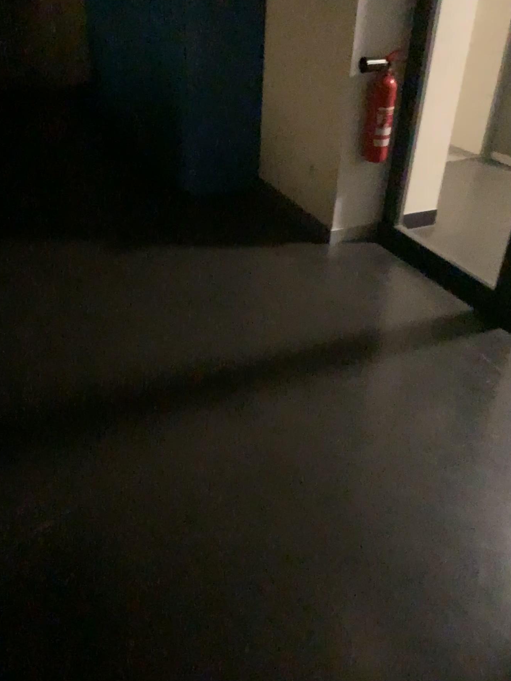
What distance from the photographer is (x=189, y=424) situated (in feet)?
6.93

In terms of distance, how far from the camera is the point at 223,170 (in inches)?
154

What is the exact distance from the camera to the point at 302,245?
3.36 meters

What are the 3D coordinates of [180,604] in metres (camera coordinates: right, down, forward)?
(-0.19, 0.66, 1.55)

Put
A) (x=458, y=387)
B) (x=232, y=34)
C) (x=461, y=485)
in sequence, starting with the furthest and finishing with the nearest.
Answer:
(x=232, y=34) > (x=458, y=387) > (x=461, y=485)

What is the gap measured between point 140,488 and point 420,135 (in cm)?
234

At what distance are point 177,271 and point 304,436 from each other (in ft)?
4.28

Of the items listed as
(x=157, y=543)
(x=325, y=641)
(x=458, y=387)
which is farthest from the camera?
(x=458, y=387)

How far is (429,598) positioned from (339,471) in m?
0.47

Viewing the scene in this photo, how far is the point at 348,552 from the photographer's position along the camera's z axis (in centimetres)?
170

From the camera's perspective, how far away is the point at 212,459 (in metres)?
1.98

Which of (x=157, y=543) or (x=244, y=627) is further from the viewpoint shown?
(x=157, y=543)

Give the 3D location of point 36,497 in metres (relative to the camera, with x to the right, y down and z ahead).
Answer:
(-0.65, 0.46, 1.82)

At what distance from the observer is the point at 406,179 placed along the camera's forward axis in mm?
3266

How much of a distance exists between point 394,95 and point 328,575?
93.3 inches

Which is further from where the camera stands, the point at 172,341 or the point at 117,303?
the point at 117,303

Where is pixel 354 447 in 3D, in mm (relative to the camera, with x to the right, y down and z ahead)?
(326, 356, 2048)

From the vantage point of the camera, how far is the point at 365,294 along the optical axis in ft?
9.61

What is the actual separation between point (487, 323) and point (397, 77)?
1.28m

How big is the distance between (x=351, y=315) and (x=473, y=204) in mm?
1701

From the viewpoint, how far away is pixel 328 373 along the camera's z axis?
2400mm

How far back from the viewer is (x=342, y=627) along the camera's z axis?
4.99 feet

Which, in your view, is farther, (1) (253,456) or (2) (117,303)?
(2) (117,303)
